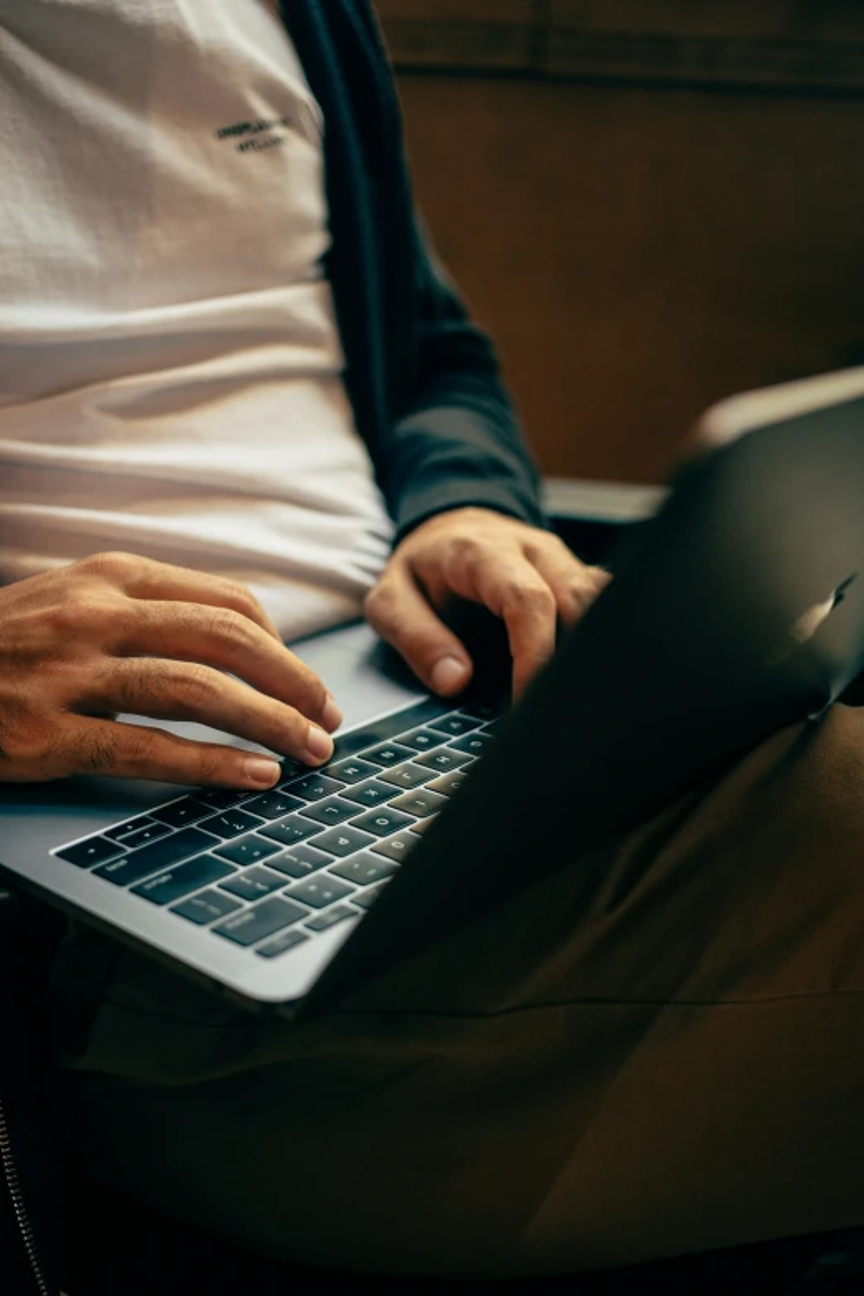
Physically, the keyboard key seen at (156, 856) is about 0.04 meters in length.
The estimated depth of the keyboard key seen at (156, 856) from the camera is 0.56 meters.
